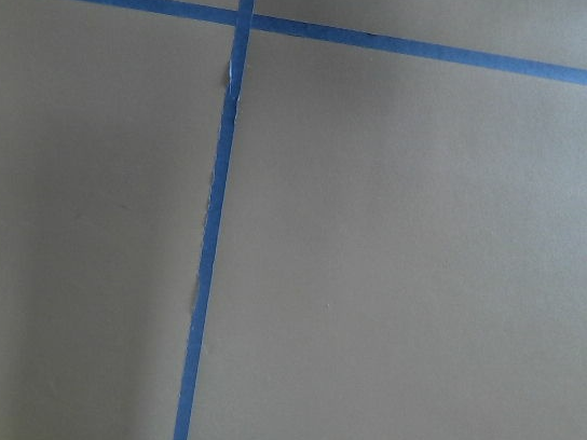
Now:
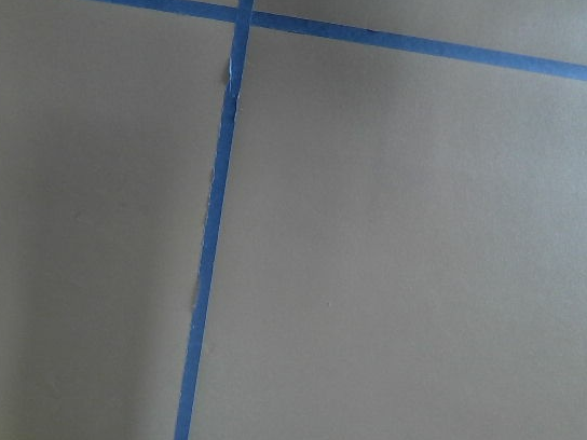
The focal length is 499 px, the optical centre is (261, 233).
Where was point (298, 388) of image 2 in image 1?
[297, 390]
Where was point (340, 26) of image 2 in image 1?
[340, 29]
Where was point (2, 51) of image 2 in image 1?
[3, 53]
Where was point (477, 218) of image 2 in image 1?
[476, 221]
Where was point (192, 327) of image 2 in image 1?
[191, 328]
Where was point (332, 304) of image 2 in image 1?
[331, 306]
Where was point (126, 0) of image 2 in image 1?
[127, 3]
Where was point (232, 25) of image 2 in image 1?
[232, 28]
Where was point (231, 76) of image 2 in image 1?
[231, 78]
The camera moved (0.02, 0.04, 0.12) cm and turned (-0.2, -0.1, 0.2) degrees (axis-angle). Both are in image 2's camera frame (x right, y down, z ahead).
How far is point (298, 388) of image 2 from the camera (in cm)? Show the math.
Same point in image 1: (297, 390)
Lens distortion: small
With the camera's turn undone = (297, 390) rotated by (0.2, 0.1, -0.2) degrees = (298, 388)
Parallax in x = 298 - 298 = 0 px, too small to triangulate
Estimated depth ≈ 35.6 cm
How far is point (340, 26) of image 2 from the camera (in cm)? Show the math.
Same point in image 1: (340, 29)
Lens distortion: small
With the camera's turn undone = (340, 29) rotated by (0.2, 0.1, -0.2) degrees = (340, 27)
Parallax in y = 27 - 26 = 1 px, too small to triangulate
Estimated depth ≈ 34.2 cm
